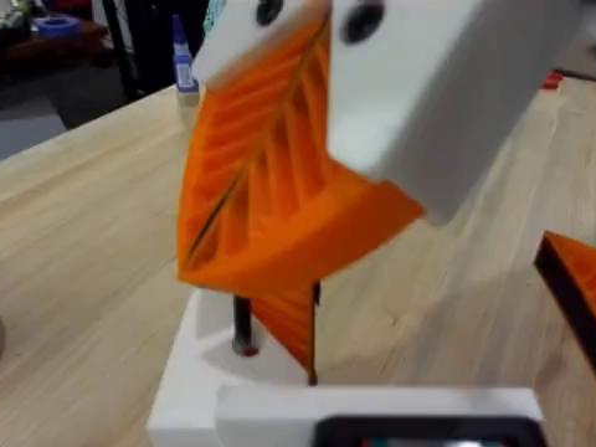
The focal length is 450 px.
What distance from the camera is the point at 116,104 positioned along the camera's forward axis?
2.84 metres

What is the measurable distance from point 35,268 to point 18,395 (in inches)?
5.45

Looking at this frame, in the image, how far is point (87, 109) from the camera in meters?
2.77

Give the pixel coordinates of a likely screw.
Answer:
[241, 325]

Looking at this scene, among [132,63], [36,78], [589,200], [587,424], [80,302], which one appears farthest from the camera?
[36,78]

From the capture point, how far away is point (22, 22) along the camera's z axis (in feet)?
4.35

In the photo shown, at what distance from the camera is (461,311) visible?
38.3 centimetres

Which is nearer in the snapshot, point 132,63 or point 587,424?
point 587,424

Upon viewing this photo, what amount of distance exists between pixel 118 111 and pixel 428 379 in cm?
60.4

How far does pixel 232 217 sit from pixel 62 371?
294 millimetres

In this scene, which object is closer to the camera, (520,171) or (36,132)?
(520,171)

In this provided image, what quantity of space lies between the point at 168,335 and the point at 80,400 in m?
0.07

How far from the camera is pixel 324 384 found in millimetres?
327

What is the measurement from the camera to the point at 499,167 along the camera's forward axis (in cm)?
57.4

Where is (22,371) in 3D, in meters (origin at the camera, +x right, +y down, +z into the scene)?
(-0.200, 0.109, 0.342)

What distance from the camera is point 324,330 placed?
36.6 cm

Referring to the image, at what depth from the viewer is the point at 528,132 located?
2.151 feet

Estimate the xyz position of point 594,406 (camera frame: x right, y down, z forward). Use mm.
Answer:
(212, 131, 310)
